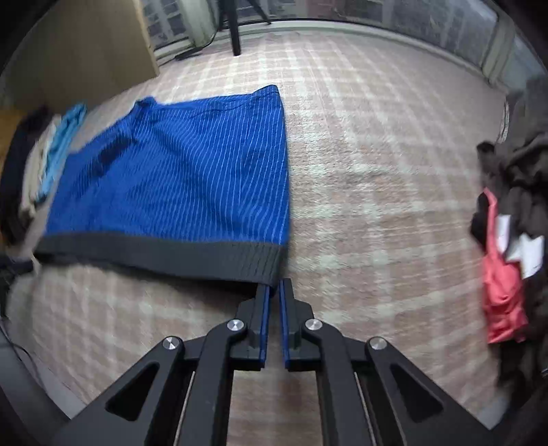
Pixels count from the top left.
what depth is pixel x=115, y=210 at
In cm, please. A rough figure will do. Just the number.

17

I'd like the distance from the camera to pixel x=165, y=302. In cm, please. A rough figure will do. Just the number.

14

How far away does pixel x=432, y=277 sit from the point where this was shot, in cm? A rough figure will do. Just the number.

12

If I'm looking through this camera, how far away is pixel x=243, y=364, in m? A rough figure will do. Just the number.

0.07

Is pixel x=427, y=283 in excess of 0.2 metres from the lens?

No

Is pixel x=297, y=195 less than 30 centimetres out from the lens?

Yes

